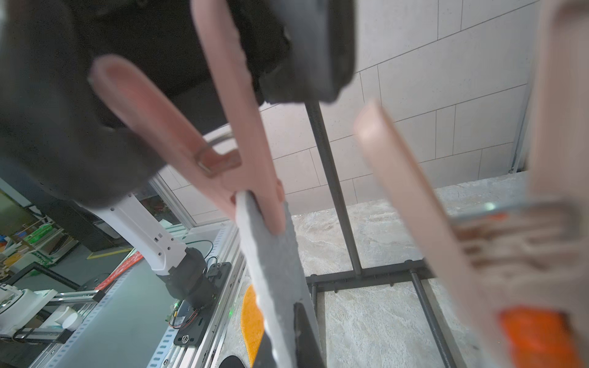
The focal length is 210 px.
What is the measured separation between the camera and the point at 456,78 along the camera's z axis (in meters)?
0.440

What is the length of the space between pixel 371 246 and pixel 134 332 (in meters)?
0.645

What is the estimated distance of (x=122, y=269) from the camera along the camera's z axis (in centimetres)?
80.3

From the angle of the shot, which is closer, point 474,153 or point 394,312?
point 394,312

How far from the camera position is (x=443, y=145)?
517mm

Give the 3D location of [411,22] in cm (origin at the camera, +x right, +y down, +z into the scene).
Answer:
(25.2, -32.1, 41.0)

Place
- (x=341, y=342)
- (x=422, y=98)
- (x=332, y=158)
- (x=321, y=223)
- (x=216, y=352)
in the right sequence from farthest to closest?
1. (x=321, y=223)
2. (x=422, y=98)
3. (x=216, y=352)
4. (x=341, y=342)
5. (x=332, y=158)

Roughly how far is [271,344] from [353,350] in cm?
35.2

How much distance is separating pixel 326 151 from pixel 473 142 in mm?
463

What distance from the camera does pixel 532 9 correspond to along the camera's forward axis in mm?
364

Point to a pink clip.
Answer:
(248, 178)

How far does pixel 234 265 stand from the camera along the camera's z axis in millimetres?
595

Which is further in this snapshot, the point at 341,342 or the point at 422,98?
the point at 422,98

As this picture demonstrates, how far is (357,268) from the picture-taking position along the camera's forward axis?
394 millimetres

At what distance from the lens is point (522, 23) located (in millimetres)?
375

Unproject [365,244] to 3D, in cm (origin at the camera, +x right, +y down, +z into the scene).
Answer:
(18.8, 10.8, 48.4)

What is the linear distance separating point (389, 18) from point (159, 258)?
652 mm

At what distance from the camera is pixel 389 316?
355mm
